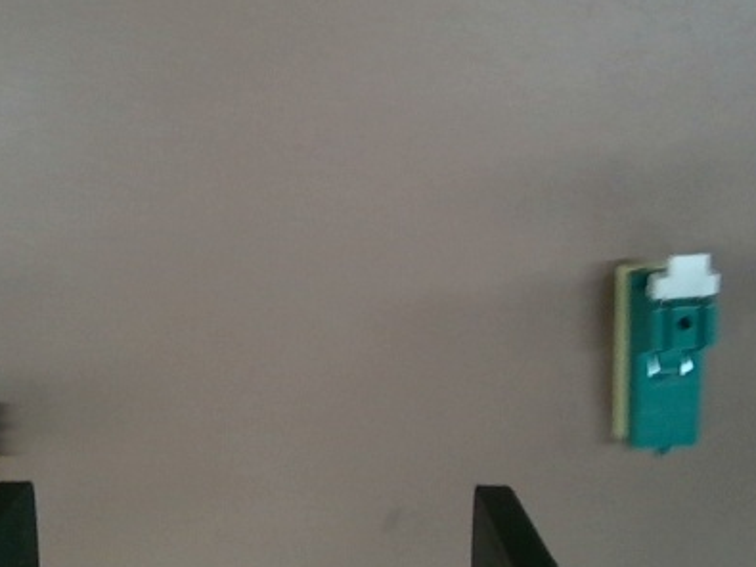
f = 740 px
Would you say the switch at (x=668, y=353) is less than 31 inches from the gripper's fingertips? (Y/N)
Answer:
Y
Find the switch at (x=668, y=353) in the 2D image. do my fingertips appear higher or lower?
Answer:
lower
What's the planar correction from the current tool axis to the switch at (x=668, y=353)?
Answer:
9.7 inches right, 1.3 inches down
